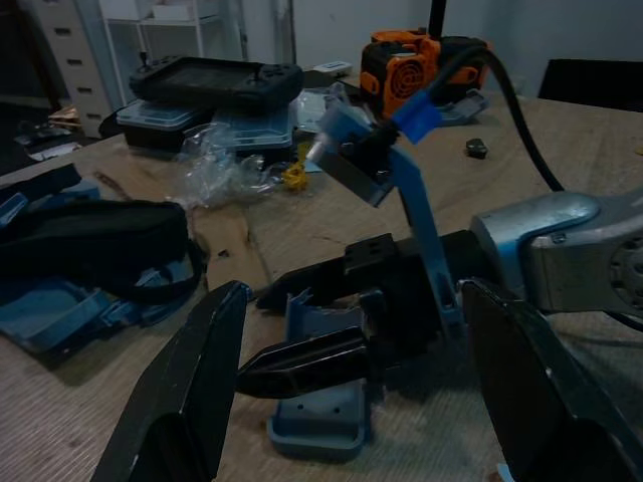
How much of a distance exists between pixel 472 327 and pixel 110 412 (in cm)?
21.4

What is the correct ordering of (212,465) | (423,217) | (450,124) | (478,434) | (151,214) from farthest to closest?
(450,124)
(151,214)
(478,434)
(423,217)
(212,465)

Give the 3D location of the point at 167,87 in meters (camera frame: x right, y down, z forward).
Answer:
(-0.183, -0.175, 0.473)

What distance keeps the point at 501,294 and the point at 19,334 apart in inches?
11.46

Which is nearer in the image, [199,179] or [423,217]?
[423,217]

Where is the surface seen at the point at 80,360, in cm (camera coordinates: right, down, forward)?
(-15.4, 7.9, 25.4)

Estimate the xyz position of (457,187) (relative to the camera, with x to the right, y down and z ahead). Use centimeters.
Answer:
(13.8, -5.1, 41.4)

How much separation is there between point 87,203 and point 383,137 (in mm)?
282

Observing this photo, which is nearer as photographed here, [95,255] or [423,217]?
[423,217]

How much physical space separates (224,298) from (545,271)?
0.16 meters

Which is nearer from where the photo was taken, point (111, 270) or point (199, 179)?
point (111, 270)

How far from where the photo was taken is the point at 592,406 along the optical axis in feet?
0.21

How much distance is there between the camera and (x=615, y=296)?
18.1 centimetres

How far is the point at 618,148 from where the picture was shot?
0.48 meters

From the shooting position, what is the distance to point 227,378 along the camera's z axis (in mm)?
90

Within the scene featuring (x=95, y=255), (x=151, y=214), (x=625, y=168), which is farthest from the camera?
(x=625, y=168)

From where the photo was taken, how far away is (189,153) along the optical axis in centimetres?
37.1

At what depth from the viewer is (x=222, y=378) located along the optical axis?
0.283 feet

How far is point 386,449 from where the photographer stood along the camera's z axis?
20.3 centimetres

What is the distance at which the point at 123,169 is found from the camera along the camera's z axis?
1.476 feet

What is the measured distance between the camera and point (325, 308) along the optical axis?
0.26 m

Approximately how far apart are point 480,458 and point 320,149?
0.17 m

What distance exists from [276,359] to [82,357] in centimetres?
14.5
